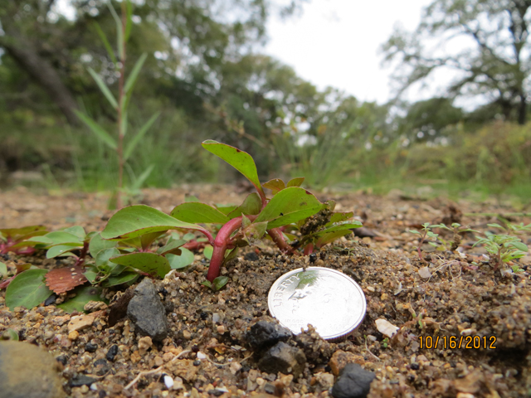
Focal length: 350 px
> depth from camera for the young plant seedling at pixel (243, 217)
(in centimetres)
7.1 centimetres.
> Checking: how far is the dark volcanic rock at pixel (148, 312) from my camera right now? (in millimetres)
66 millimetres.
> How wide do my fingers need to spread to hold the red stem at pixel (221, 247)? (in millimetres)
3 millimetres.
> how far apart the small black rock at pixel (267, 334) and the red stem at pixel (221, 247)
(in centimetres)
2.0 centimetres.
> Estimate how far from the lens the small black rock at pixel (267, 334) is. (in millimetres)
61 millimetres.
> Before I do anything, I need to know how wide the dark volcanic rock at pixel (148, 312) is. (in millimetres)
7 millimetres.
